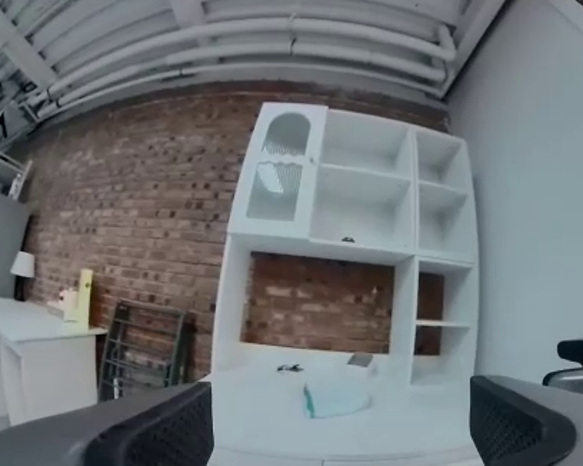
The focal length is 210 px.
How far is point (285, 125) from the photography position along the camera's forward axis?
96.4 centimetres

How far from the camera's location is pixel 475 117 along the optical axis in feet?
3.358

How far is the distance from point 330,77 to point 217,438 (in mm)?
2047

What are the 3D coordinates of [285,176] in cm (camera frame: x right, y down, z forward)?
(-2.8, -22.3, 87.5)

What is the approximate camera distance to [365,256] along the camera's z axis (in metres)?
0.859

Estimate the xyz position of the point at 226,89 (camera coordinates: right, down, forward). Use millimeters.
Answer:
(-521, -1089, 1582)

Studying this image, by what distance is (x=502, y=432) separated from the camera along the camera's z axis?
0.123ft

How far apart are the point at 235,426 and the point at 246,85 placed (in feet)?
6.436

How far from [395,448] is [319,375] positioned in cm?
48.9

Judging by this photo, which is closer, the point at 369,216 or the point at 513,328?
the point at 513,328

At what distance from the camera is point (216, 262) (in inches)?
44.48

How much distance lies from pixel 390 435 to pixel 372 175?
0.891 meters

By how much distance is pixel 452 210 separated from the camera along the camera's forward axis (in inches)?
35.43

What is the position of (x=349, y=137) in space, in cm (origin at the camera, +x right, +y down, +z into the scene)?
(27.8, -50.0, 108.2)

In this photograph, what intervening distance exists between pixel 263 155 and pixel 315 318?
2.502ft

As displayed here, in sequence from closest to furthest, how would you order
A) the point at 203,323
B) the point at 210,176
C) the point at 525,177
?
the point at 525,177 < the point at 203,323 < the point at 210,176

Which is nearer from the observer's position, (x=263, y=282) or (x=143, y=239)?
(x=263, y=282)

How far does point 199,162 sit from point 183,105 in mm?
638

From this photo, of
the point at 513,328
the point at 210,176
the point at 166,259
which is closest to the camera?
the point at 513,328

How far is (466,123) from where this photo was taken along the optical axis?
111.7cm

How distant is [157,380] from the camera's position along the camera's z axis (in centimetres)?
93.7

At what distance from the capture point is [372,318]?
0.949 metres

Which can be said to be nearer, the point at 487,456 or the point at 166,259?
the point at 487,456
